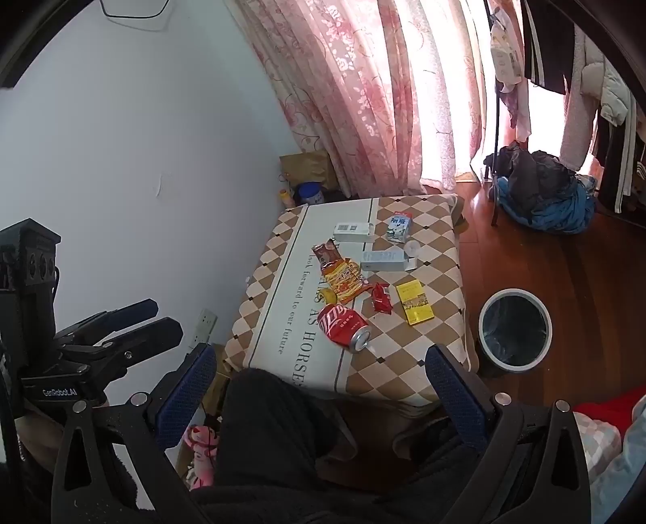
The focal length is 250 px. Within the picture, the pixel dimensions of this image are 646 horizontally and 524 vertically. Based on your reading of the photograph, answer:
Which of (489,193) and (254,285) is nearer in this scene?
(254,285)

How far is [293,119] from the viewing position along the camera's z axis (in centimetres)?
112.2

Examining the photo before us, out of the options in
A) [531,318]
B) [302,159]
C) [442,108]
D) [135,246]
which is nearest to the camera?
[531,318]

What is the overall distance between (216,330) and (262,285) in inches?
17.51

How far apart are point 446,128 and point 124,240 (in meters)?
1.310

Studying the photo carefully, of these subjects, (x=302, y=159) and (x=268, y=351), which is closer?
(x=268, y=351)

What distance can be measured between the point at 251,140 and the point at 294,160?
0.279m

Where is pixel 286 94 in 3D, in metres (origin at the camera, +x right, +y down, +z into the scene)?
(-0.166, -0.894, 0.995)

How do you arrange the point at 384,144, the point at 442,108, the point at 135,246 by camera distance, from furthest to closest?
the point at 384,144, the point at 442,108, the point at 135,246

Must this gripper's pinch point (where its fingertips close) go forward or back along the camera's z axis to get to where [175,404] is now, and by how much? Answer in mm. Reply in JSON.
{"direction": "back", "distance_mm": 61}

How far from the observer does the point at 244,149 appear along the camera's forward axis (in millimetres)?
1062

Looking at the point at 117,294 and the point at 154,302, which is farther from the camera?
the point at 117,294

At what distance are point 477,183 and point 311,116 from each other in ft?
3.219

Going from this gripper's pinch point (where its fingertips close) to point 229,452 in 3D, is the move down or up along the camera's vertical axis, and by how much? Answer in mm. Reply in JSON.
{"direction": "down", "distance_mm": 258}

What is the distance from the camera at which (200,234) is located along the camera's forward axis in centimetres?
88.6

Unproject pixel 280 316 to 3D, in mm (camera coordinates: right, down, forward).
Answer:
(-95, 99, 590)

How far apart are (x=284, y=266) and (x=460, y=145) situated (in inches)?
41.20

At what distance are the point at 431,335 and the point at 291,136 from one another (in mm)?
1233

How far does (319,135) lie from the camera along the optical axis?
1.115 meters

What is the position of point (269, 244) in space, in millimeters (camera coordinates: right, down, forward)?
(-158, -96, 761)

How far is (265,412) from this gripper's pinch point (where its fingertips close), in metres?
0.353

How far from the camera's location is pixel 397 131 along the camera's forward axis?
934 millimetres

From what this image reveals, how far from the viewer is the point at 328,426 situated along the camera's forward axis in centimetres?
52.8

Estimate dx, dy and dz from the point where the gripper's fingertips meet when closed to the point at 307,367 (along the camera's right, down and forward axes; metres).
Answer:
(-0.028, 0.155, 0.361)

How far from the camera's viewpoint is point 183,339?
0.804 m

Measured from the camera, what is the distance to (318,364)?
487 millimetres

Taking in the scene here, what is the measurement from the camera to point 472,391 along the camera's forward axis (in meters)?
0.068
